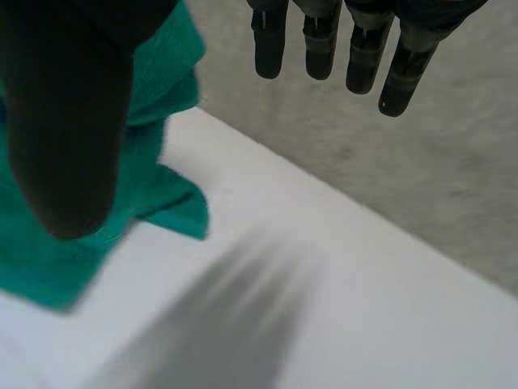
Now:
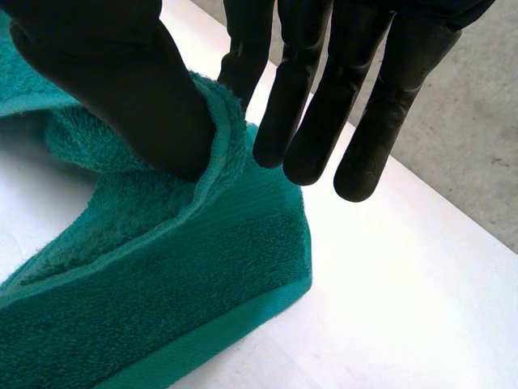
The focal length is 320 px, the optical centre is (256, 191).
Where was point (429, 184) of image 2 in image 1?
[396, 225]
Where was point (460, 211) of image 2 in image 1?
[432, 251]
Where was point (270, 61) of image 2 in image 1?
[221, 121]
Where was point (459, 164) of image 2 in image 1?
[422, 201]
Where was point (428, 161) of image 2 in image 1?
[391, 202]
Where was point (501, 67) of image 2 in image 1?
[440, 104]
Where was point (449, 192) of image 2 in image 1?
[418, 231]
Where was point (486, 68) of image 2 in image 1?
[426, 106]
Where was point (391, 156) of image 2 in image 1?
[353, 201]
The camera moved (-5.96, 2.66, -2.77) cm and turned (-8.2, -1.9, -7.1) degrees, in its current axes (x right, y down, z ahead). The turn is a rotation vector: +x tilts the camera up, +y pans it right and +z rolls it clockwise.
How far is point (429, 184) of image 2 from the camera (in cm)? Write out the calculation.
Match in image 1: (396, 225)
Lens distortion: small
Without the rotation = (396, 225) rotated by (8.2, 1.9, 7.1) degrees = (405, 197)
Parallax in x = 405 − 429 = -24 px
Pixels from centre = 405 − 256 = 149 px
Depth = (focal length × move right − pixels from centre × move ahead) / parallax = (320 × (-5.96) − 149 × (-2.77)) / (-24) = (-1907.2 − (-412.73)) / (-24) = -1494.47 / (-24) = 62.3 cm
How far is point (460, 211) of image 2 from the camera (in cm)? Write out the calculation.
Match in image 1: (432, 251)
Lens distortion: small
Without the rotation = (432, 251) rotated by (8.2, 1.9, 7.1) degrees = (436, 227)
Parallax in x = 436 − 460 = -24 px
Pixels from centre = 436 − 256 = 180 px
Depth = (focal length × move right − pixels from centre × move ahead) / parallax = (320 × (-5.96) − 180 × (-2.77)) / (-24) = (-1907.2 − (-498.6)) / (-24) = -1408.6 / (-24) = 58.7 cm
